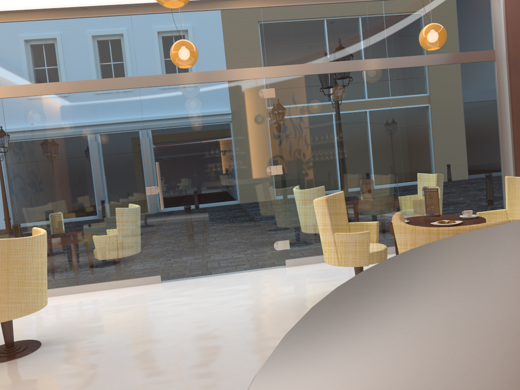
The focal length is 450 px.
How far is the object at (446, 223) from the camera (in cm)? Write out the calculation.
Opposite edges: (430, 223), (461, 223)
Physical size ~ 27.9 cm
Apparent size = 461 - 430 = 31 px
Depth = focal length * physical size / apparent size = 450 * 27.9 / 31 = 405.0 cm
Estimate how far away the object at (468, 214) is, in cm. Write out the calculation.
Opposite edges: (459, 216), (477, 215)
Physical size ~ 17.0 cm
Apparent size = sqrt((477 - 459)**2 + (216 - 215)**2) = 18 px
Depth = focal length * physical size / apparent size = 450 * 17.0 / 18 = 425.0 cm
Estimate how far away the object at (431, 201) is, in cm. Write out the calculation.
Opposite edges: (431, 187), (433, 216)
Physical size ~ 28.2 cm
Apparent size = sqrt((433 - 431)**2 + (216 - 187)**2) = 29 px
Depth = focal length * physical size / apparent size = 450 * 28.2 / 29 = 437.6 cm
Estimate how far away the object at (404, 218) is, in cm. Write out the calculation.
Opposite edges: (392, 218), (409, 220)
Physical size ~ 16.7 cm
Apparent size = sqrt((409 - 392)**2 + (220 - 218)**2) = 17 px
Depth = focal length * physical size / apparent size = 450 * 16.7 / 17 = 442.1 cm
